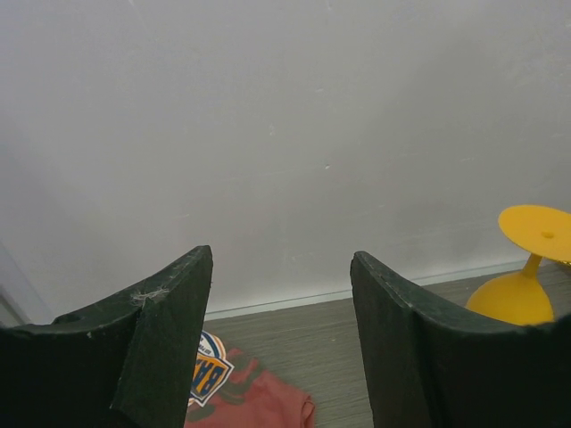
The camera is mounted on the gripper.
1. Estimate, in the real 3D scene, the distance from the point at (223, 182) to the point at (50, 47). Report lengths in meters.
roughly 0.221 m
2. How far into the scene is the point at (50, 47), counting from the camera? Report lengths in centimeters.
roughly 33.4 cm
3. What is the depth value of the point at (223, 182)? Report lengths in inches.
roughly 17.6 in
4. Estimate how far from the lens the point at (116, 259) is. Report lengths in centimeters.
roughly 49.4 cm
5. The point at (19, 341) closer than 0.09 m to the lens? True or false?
true
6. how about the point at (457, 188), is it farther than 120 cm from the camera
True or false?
false
